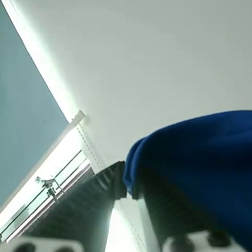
Verify: the pale ceiling at pixel (183, 63) has smaller depth from the camera than the surface at (249, 91). Answer yes or no. -> No
Nearer to camera: the surface at (172, 119), or the surface at (73, 181)? -> The surface at (172, 119)
Is the separation between the surface at (249, 35) and the camera under 9 inches? Answer yes or no. -> No
How far from the camera would you say the surface at (115, 155) is? -> 28.0 inches
Is the separation between the surface at (227, 38) and the camera under 9 inches? Answer yes or no. -> No
What's the distance from my viewpoint to the surface at (228, 41)? -> 18.9 inches
Based on this photo, what's the distance between the pale ceiling at pixel (183, 63) and the surface at (115, 155)? -> 13.1 inches
